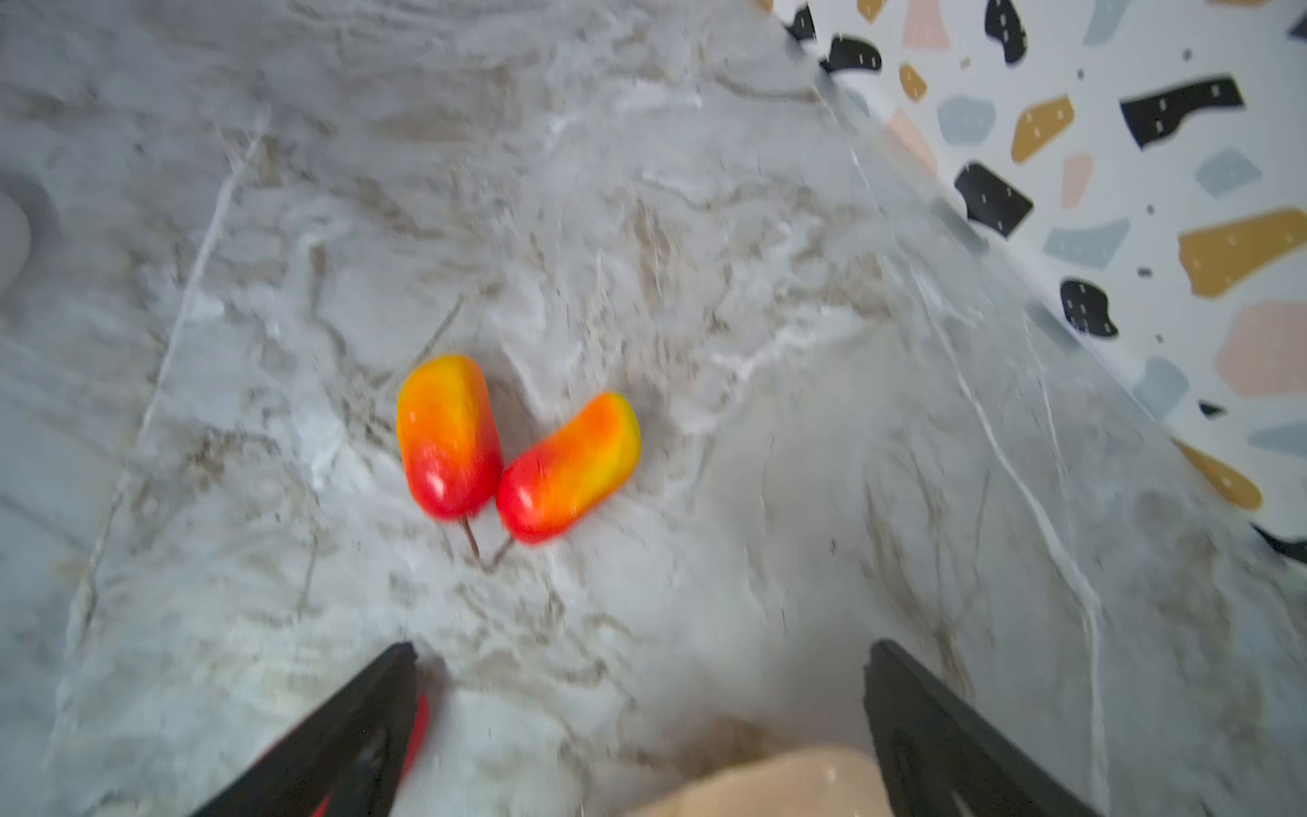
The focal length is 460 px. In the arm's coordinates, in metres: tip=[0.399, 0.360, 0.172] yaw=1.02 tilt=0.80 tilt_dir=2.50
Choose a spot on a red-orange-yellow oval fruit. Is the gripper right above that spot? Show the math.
Red-orange-yellow oval fruit: at (446, 432)
Spot straight below the gripper: (611, 609)
Gap right in the image ≈ -0.080 m
Gap up in the image ≈ 0.074 m
Image right, in the arm's axes = (cos(yaw), sin(yaw)) = (cos(1.02), sin(1.02)) = (0.523, 0.852)
Image up, in the arm's axes = (-sin(yaw), cos(yaw)) = (-0.852, 0.523)
Move = gap right * image right + gap up * image up = -0.080 * (0.523, 0.852) + 0.074 * (-0.852, 0.523) = (-0.105, -0.029) m
Goal = tip + move = (0.399, 0.360) + (-0.105, -0.029) = (0.294, 0.331) m
Distance to move = sqrt((-0.105)^2 + (-0.029)^2) = 0.109 m
Lined up (within 0.02 m)? 0.109 >= 0.02, so no
